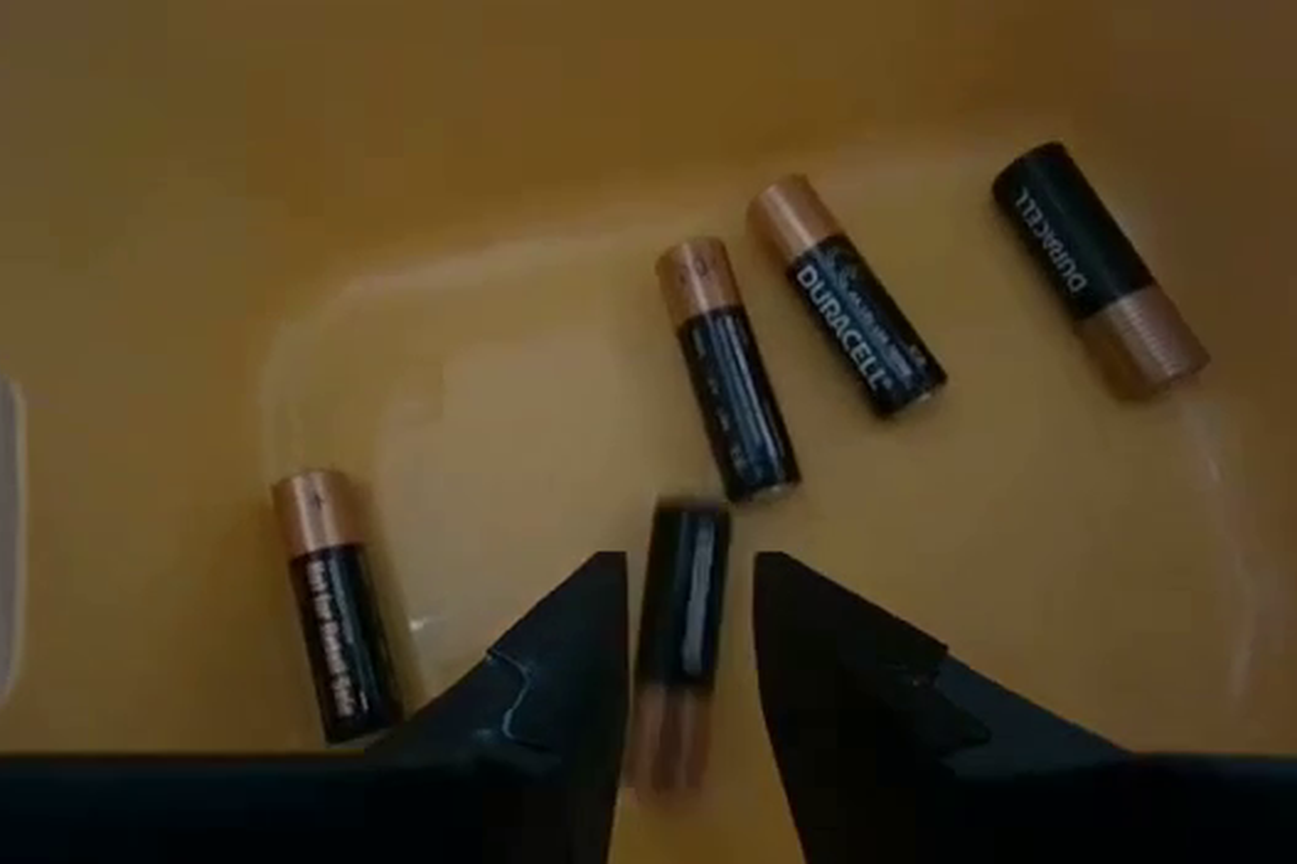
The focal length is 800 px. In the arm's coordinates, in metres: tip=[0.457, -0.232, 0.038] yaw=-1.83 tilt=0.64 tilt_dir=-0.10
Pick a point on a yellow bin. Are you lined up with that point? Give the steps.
Yellow bin: pixel (107, 200)
Where the gripper would land if lowered vertically: (686, 599)
Error right in the image ≈ -0.084 m
Error up in the image ≈ 0.056 m
Image right, in the arm's axes = (cos(yaw), sin(yaw)) = (cos(-1.83), sin(-1.83)) = (-0.256, -0.967)
Image up, in the arm's axes = (-sin(yaw), cos(yaw)) = (0.967, -0.256)
Move = error right × image right + error up × image up = -0.084 × (-0.256, -0.967) + 0.056 × (0.967, -0.256) = (0.076, 0.067) m
Goal = tip + move = (0.457, -0.232) + (0.076, 0.067) = (0.533, -0.165) m
Distance to move = √(0.076² + 0.067²) = 0.101 m
Lined up (within 0.02 m)? 0.101 ≥ 0.02, so no
